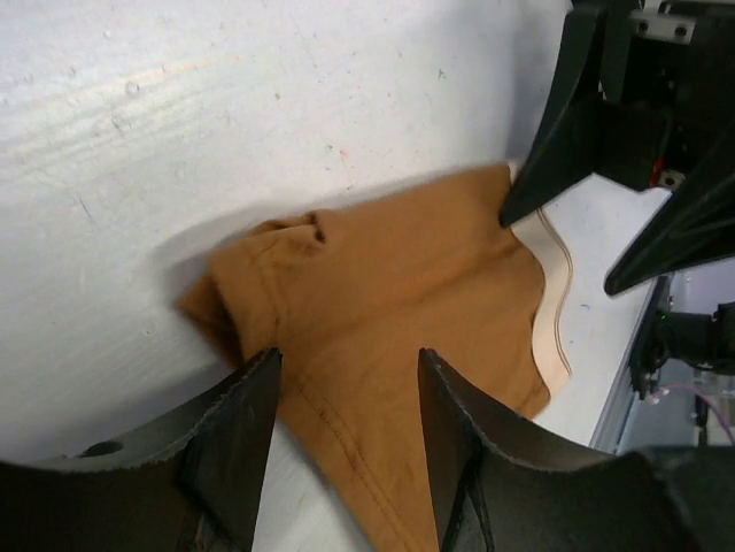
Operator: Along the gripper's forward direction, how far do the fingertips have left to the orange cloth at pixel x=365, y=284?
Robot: Something like 39 millimeters.
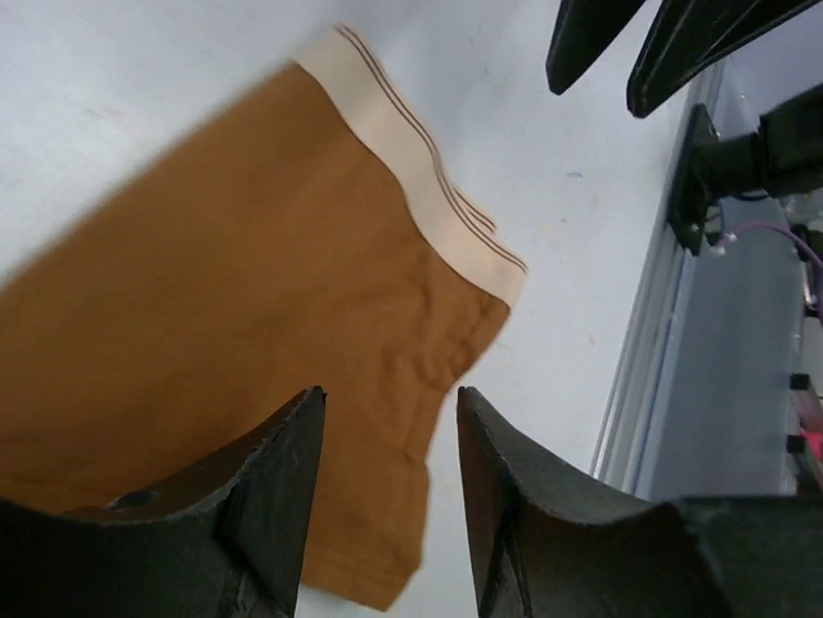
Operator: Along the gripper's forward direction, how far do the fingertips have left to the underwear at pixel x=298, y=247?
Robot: Something like 80 millimeters.
